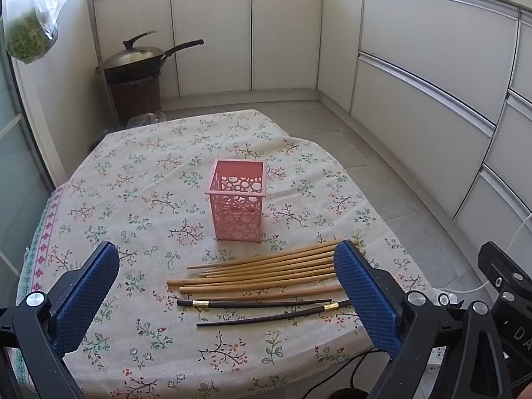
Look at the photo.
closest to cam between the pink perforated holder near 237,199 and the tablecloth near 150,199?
pink perforated holder

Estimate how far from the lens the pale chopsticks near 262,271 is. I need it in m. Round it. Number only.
0.34

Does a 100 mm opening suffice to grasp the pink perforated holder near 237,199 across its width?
Yes.

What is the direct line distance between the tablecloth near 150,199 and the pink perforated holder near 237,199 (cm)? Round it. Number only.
20

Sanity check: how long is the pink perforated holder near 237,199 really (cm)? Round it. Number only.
12

